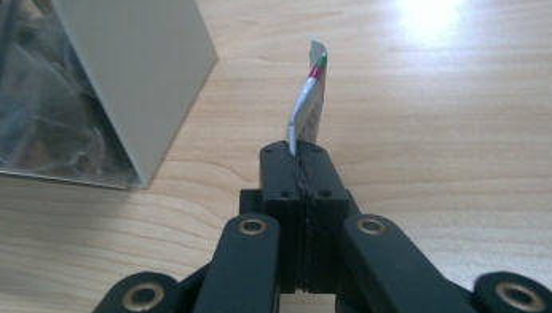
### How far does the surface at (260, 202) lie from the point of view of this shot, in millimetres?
It's 87 millimetres away.

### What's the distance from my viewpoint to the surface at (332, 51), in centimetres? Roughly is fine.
It's roughly 24 centimetres from the lens.

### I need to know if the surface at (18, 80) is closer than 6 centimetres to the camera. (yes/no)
No.

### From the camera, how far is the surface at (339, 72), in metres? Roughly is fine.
0.23 metres or so.

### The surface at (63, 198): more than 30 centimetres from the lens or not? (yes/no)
No.

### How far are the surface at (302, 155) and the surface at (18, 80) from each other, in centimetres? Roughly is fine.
Just about 13 centimetres.

